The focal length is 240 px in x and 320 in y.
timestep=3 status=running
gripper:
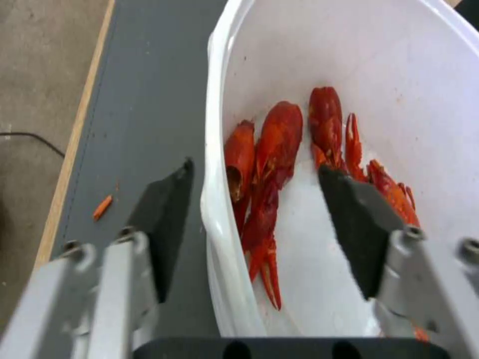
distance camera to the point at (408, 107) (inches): 7.1
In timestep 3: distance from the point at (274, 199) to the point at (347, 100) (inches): 3.8
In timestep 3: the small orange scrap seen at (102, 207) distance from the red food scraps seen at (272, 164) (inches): 4.1
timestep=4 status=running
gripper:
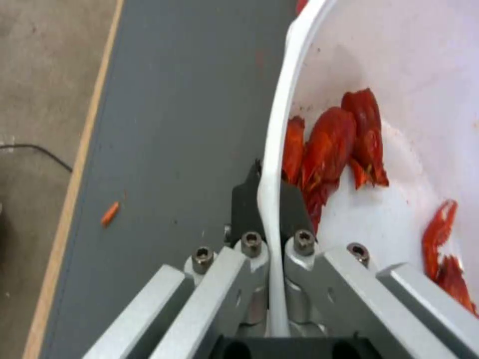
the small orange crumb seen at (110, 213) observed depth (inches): 5.7
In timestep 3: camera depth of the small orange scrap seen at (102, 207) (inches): 5.2
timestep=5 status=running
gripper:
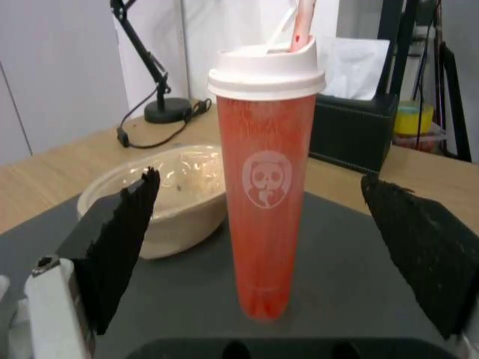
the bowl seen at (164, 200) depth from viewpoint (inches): 13.7
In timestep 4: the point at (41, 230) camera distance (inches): 29.2
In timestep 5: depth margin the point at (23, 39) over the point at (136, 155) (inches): 10.7
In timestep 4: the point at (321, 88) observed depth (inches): 6.8
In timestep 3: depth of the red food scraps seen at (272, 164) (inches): 6.5
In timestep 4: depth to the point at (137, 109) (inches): 6.8
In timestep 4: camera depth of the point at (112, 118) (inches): 6.4
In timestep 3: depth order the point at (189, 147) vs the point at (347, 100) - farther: point at (347, 100)
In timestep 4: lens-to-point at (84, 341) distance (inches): 4.8
